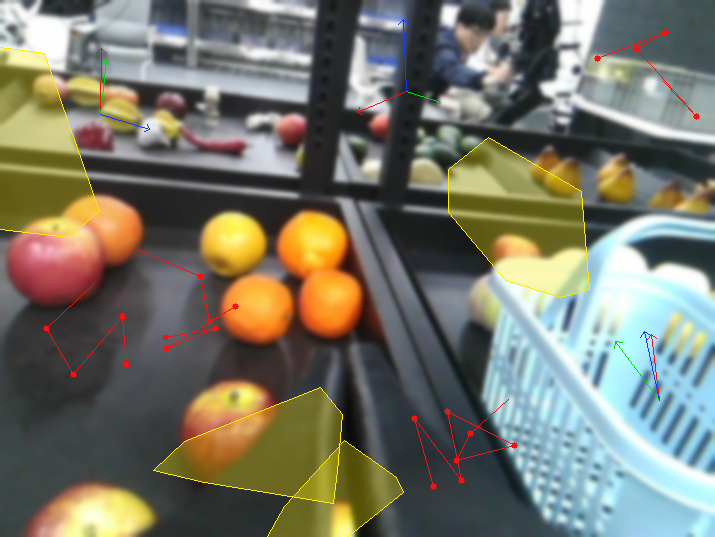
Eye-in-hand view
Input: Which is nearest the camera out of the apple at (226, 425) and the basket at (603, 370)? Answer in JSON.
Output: {"estimate": "apple"}
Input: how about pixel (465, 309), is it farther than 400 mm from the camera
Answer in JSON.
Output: {"estimate": true}
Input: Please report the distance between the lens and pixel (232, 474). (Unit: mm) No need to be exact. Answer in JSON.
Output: {"estimate_mm": 72}
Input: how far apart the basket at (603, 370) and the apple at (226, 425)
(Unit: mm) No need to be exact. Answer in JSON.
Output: {"estimate_mm": 391}
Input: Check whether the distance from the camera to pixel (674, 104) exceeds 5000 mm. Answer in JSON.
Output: {"estimate": false}
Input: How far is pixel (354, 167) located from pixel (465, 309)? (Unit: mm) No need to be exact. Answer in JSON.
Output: {"estimate_mm": 404}
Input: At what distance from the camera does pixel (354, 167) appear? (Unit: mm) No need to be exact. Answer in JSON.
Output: {"estimate_mm": 1040}
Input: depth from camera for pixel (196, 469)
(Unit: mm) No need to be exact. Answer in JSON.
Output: {"estimate_mm": 382}
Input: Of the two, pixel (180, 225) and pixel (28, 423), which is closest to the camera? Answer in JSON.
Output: {"estimate": "pixel (28, 423)"}
